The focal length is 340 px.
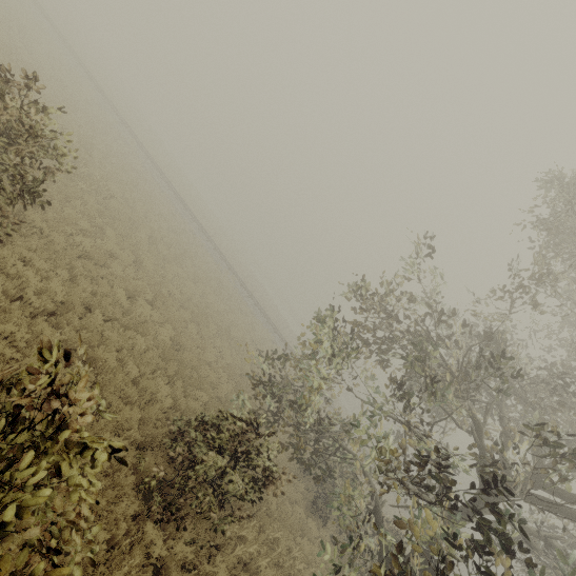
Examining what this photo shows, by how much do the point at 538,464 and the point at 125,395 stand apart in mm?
10978

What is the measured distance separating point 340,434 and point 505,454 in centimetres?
616

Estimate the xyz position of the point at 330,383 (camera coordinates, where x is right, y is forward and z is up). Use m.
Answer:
(0.97, 7.74, -2.20)

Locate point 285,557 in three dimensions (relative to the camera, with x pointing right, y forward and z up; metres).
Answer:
(-0.06, 9.45, -7.52)

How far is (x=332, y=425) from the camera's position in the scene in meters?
10.2

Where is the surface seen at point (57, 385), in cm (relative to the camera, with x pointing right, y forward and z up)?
(-179, 266, -76)

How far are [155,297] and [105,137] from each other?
14538mm

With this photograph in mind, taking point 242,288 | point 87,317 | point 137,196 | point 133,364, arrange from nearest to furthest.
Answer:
point 87,317, point 133,364, point 137,196, point 242,288

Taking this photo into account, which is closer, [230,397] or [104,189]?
[230,397]

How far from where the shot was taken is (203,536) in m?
7.03

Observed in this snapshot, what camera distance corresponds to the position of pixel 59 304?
8179 millimetres

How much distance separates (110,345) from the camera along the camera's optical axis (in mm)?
8741

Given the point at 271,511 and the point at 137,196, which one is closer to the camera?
the point at 271,511

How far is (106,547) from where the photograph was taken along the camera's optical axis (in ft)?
17.7

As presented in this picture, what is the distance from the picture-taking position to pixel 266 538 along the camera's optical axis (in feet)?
31.1

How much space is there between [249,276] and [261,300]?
633 cm

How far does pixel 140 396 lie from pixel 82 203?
772 centimetres

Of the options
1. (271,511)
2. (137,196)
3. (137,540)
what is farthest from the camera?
(137,196)

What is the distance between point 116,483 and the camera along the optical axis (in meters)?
6.50

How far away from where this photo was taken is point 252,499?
758 cm

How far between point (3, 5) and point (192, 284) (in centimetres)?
1952

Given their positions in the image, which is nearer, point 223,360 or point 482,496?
point 482,496
